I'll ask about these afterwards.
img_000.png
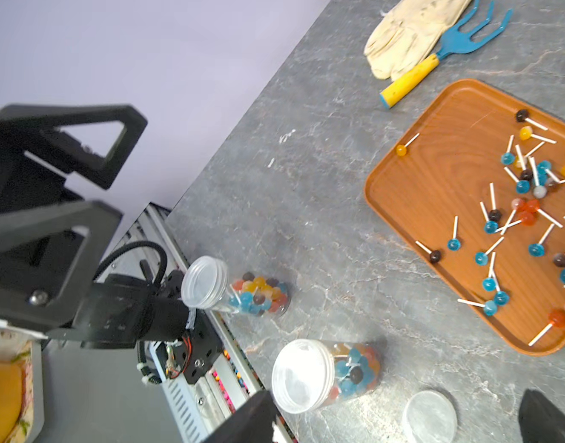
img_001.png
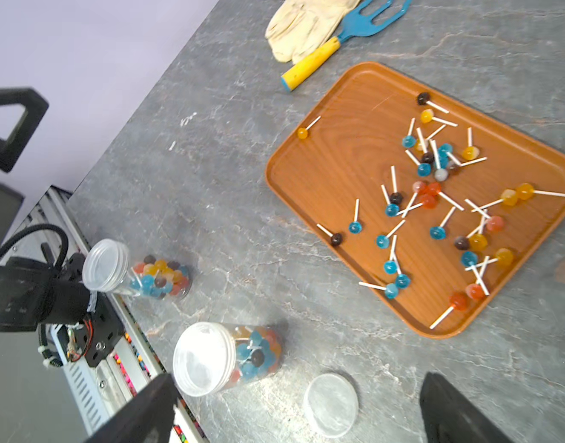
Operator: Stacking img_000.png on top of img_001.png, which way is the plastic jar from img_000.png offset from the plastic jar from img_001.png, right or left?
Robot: right
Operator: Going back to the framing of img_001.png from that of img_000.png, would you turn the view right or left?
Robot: right
